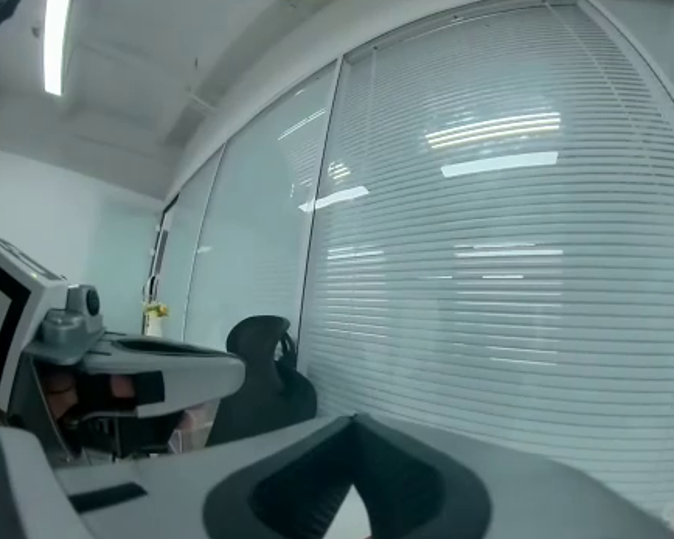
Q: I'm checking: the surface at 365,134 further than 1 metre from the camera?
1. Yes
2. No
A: 2
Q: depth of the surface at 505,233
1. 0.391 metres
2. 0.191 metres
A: 1
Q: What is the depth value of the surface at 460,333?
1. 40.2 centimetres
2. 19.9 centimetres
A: 1
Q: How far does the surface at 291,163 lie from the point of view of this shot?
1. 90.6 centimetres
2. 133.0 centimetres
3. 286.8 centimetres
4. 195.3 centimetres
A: 1
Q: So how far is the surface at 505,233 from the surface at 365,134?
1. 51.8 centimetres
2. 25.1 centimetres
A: 1
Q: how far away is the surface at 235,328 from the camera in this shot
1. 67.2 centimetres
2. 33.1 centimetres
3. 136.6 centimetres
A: 1
